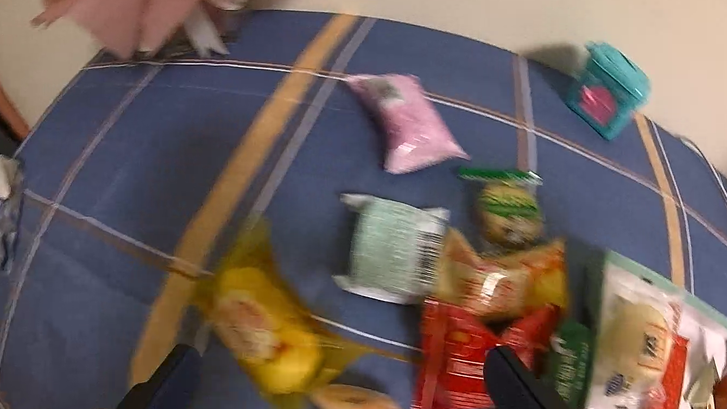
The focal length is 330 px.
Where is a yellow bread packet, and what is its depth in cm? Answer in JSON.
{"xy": [280, 345], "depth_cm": 15.9}
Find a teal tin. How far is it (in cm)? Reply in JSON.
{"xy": [606, 105], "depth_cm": 24.8}
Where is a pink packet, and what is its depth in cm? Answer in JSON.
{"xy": [418, 137], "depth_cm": 23.2}
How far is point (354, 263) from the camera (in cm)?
19.9
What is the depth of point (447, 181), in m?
0.248
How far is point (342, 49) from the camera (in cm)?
32.5
